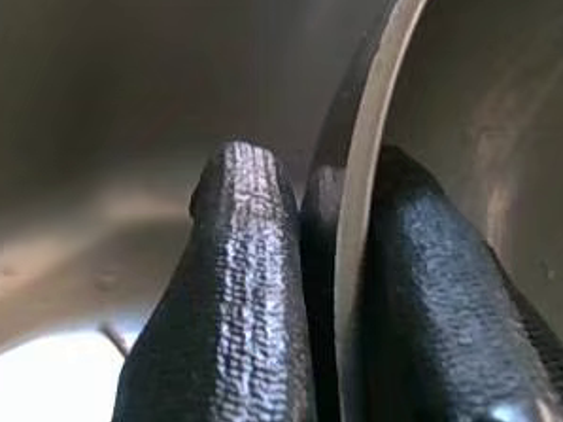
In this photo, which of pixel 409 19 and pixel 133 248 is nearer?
pixel 409 19

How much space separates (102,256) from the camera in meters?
0.43

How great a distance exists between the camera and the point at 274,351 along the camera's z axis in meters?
0.06

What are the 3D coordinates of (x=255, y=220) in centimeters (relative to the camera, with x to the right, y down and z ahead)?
(-0.2, 0.1, 7.4)

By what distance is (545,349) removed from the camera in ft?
0.22

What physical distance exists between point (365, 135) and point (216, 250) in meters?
0.02

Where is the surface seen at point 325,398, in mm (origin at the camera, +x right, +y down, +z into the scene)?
(4, 17, 76)

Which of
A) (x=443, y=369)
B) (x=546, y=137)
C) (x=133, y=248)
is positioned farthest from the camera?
(x=133, y=248)

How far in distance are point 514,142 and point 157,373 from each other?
0.278 ft

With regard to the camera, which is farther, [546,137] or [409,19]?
[546,137]

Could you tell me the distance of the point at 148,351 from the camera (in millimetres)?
66

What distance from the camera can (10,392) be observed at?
1.227 feet

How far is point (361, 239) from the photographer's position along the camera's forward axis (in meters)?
0.08

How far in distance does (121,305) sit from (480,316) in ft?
1.23

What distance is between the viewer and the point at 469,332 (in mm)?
65

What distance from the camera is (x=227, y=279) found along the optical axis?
6.8cm

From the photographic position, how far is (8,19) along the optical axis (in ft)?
1.07

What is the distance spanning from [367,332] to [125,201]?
384mm

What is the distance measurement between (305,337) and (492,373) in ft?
0.05

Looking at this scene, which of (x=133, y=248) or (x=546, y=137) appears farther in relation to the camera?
(x=133, y=248)

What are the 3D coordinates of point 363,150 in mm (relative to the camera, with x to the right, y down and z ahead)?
(8, -6, 77)

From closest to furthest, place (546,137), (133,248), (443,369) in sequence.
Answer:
(443,369), (546,137), (133,248)
